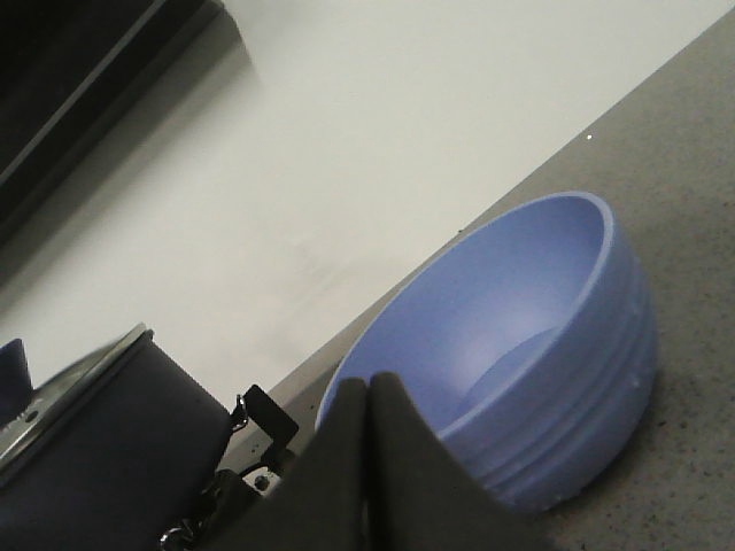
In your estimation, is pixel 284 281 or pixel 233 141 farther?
pixel 284 281

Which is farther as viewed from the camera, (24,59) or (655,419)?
(24,59)

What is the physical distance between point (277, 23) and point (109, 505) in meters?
0.422

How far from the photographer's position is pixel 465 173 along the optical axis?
56.7 centimetres

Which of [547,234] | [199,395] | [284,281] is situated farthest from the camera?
[284,281]

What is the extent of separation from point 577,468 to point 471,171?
0.423 m

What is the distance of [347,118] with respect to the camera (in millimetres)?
552

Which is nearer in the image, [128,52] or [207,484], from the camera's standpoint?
[207,484]

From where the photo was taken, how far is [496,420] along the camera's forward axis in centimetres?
15.8

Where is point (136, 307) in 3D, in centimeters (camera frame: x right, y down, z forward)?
(-25.7, 4.8, 61.6)

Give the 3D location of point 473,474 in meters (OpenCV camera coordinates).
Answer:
(0.030, 0.063, 0.168)

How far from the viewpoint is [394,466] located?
7.9 cm

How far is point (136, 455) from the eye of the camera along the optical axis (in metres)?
0.300

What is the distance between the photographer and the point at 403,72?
0.538m

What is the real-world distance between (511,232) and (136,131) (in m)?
0.427

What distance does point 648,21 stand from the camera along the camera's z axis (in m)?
0.522

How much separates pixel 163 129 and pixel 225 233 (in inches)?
4.65

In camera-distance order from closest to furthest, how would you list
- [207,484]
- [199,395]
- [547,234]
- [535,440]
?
[535,440] < [547,234] < [207,484] < [199,395]

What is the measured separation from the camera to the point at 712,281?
24.8 centimetres

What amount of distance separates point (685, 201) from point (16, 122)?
552mm

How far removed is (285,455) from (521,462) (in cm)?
28.1

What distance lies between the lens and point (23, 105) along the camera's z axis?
20.46 inches

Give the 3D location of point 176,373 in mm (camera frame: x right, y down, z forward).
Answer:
(-123, 69, 354)
